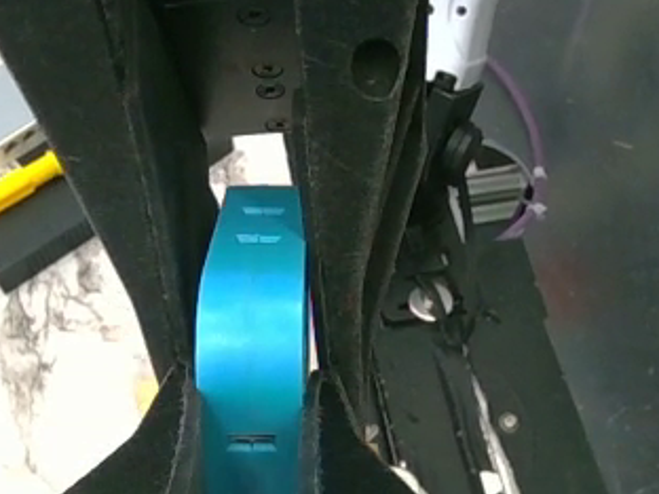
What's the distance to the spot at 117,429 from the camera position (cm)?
Looks like 52 cm.
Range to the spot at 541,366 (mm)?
Its depth is about 557 mm.
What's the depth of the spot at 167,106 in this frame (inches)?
Close to 6 in.
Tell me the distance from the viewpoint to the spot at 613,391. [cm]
Its depth is about 55 cm.
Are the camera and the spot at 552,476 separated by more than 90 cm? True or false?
False.
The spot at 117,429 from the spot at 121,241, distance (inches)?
It's about 16 in.
